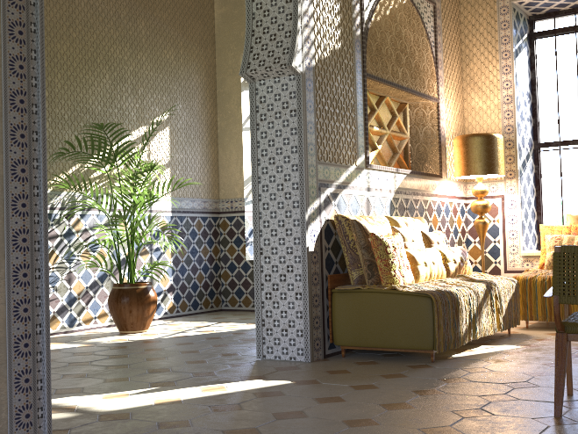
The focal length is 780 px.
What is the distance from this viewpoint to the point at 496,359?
26.5 ft

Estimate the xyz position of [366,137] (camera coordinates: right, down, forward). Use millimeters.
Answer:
(959, -985, 9613)

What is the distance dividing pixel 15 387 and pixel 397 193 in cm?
626

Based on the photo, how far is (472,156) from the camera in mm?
11317

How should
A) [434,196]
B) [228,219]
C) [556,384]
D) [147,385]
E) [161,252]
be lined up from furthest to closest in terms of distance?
[228,219]
[161,252]
[434,196]
[147,385]
[556,384]

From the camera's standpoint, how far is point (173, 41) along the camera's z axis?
566 inches

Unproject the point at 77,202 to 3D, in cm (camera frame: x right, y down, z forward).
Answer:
(-333, -23, 1231)

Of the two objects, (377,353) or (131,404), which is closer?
(131,404)

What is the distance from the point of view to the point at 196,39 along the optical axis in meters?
15.0

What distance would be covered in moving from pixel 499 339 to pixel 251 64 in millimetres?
4566

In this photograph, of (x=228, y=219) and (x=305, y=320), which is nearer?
(x=305, y=320)

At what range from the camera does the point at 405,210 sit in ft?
34.5

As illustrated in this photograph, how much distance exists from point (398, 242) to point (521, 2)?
18.5 ft

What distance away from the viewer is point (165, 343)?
34.1 feet

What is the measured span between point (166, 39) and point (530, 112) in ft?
21.6

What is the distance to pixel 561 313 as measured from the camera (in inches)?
409

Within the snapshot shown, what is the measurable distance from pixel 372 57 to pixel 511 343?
3936mm

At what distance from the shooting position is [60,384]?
7469mm

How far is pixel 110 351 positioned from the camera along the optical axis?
971cm

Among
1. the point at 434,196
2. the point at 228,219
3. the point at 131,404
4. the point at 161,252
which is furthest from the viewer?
the point at 228,219

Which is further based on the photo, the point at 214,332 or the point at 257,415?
the point at 214,332

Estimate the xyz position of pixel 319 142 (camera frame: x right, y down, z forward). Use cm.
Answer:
(35, -83, 869)

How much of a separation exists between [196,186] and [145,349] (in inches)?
211
